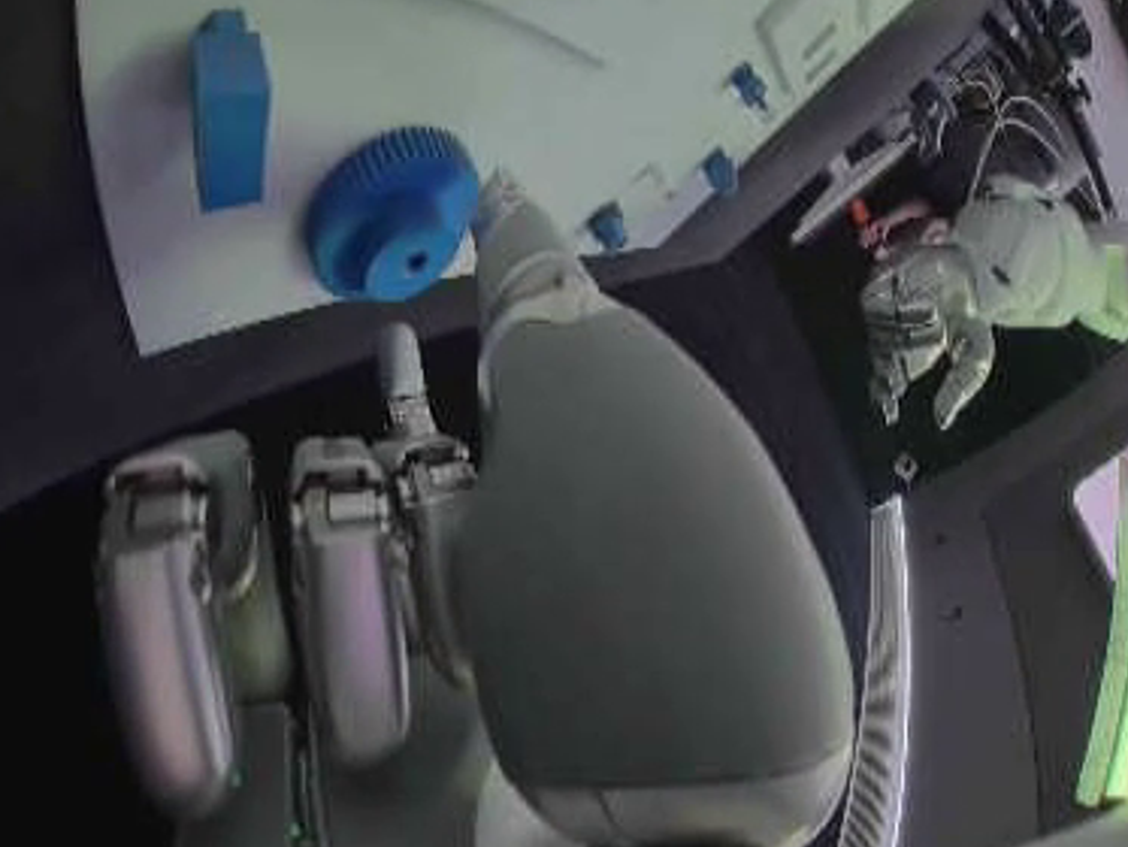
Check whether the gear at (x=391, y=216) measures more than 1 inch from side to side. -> Yes
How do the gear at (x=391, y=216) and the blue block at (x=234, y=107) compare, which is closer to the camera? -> The blue block
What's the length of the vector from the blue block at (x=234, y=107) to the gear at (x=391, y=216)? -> Approximately 65 millimetres
